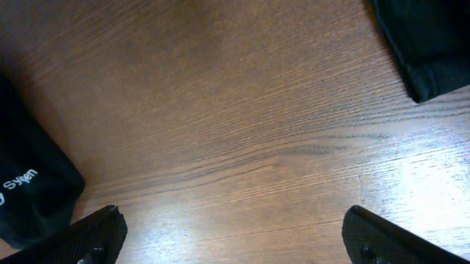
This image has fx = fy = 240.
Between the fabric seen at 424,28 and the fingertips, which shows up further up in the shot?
the fabric seen at 424,28
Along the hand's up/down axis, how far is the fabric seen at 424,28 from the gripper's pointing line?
up by 6.8 cm
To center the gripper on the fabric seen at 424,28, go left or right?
right
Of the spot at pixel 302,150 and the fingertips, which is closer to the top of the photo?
the spot at pixel 302,150
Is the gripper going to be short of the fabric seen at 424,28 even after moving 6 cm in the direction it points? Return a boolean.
true
